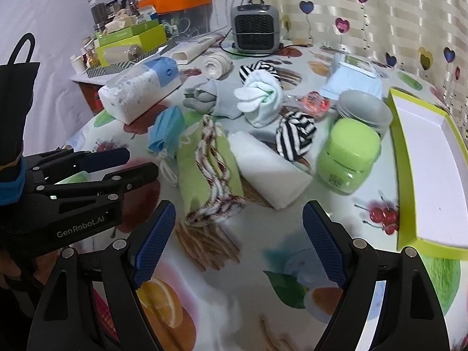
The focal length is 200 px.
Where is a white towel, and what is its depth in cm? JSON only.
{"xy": [280, 182], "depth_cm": 17.7}
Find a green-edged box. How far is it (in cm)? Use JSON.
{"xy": [137, 29], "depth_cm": 50.3}
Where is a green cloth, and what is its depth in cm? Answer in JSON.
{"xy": [194, 187], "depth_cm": 16.1}
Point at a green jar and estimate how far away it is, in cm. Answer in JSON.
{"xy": [346, 158], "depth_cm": 14.8}
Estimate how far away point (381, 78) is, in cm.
36.4
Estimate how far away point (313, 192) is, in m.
0.186
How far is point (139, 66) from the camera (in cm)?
29.7
